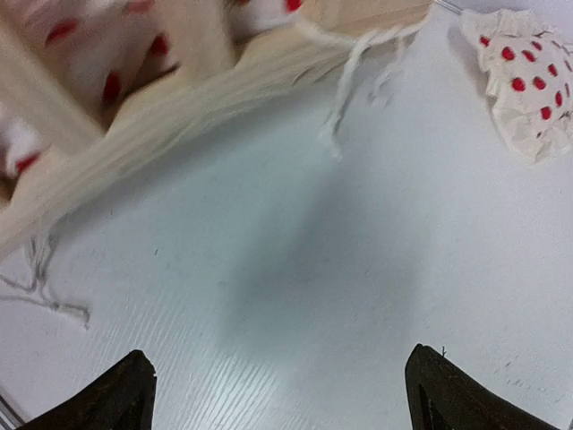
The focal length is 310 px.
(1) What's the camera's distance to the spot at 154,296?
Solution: It's about 23.2 centimetres away.
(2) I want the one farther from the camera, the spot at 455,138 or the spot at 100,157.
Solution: It would be the spot at 455,138.
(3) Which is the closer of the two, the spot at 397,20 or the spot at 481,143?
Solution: I'd say the spot at 397,20.
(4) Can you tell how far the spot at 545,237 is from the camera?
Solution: Its depth is about 23.9 centimetres.
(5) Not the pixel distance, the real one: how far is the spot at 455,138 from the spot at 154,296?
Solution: ~31.3 centimetres
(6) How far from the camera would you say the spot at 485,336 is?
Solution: The spot at 485,336 sits about 21.8 centimetres away.
